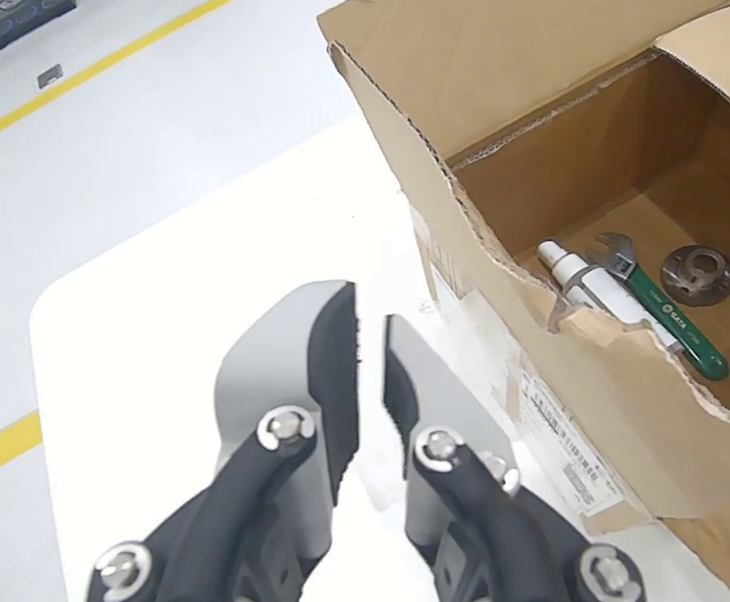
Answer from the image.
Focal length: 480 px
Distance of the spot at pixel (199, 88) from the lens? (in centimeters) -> 174.4 cm.
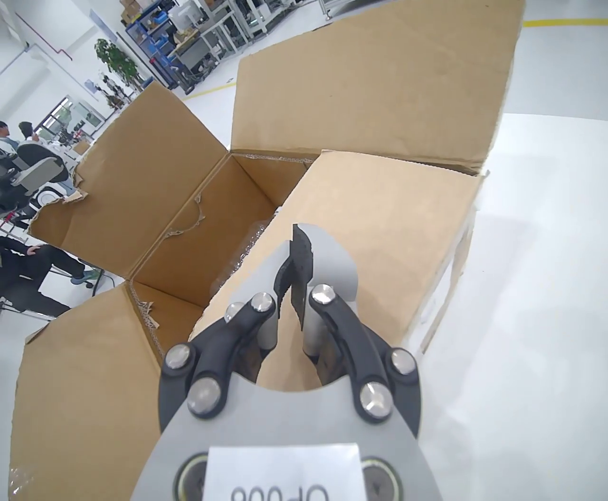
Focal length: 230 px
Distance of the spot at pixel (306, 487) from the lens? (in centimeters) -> 4.1 cm.
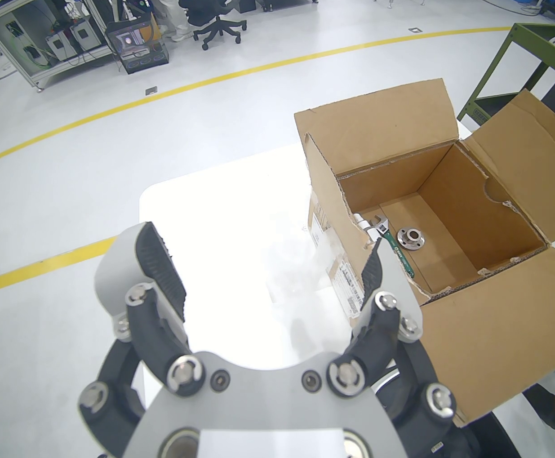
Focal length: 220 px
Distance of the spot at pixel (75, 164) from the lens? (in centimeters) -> 153.2 cm.
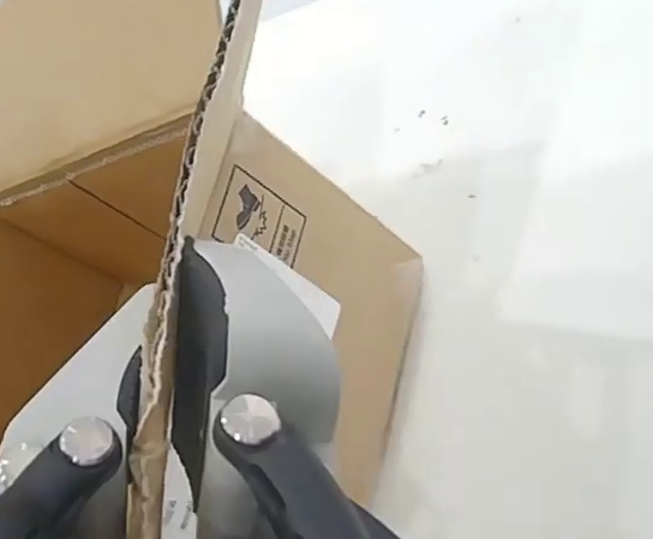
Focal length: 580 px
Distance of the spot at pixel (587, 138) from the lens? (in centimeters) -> 32.8 cm.
